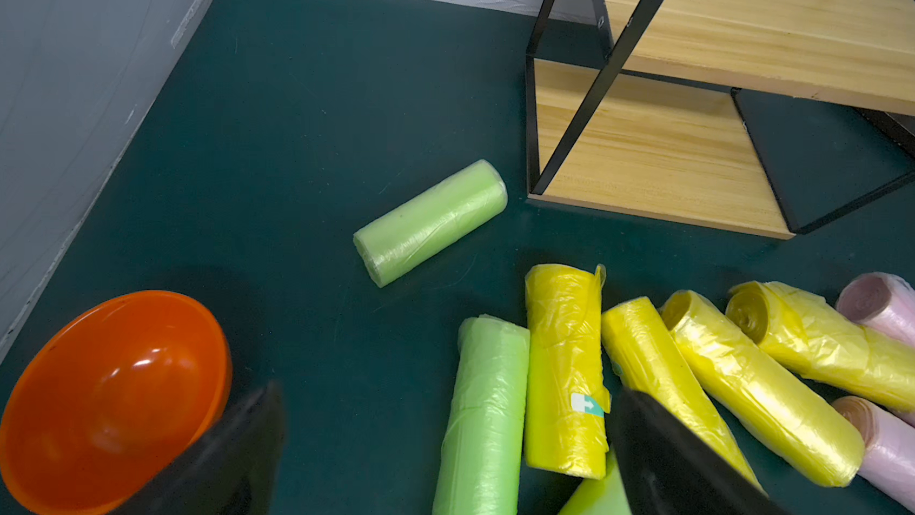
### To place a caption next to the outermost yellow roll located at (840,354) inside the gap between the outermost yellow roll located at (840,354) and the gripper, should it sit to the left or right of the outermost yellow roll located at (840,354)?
left

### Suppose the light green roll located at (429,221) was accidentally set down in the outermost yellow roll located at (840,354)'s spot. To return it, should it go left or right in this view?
left

